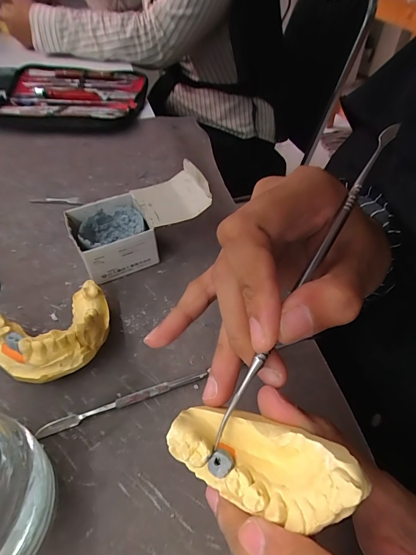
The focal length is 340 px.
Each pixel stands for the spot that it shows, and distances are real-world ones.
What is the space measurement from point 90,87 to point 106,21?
0.148 meters

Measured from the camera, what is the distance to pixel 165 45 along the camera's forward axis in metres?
0.586

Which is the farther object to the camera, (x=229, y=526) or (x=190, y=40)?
(x=190, y=40)

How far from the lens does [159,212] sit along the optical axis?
0.259 meters

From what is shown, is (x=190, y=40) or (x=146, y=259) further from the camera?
(x=190, y=40)

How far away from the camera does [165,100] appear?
88.2 centimetres

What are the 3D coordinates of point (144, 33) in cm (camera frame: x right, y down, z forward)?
(-10.7, -41.0, 56.9)

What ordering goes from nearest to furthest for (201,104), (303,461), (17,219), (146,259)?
(303,461)
(146,259)
(17,219)
(201,104)

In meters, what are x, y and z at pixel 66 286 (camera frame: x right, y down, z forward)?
(-0.107, 0.007, 0.257)

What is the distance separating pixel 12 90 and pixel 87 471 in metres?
0.542

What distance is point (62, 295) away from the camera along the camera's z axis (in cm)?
25.1

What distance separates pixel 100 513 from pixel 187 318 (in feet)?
0.333

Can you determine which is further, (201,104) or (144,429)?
(201,104)

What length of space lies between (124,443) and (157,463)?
2.1 centimetres

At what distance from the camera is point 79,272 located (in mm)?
267

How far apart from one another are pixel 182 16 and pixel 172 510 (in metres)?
0.691

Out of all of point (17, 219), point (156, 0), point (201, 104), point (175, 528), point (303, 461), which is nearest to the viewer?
point (303, 461)

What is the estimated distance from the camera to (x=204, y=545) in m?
0.152

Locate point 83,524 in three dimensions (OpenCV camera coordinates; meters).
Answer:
(-0.058, 0.115, 0.158)

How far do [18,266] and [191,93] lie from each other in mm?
709

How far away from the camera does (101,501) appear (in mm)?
164

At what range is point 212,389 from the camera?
0.135 metres

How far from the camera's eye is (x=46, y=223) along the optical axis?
0.998 ft
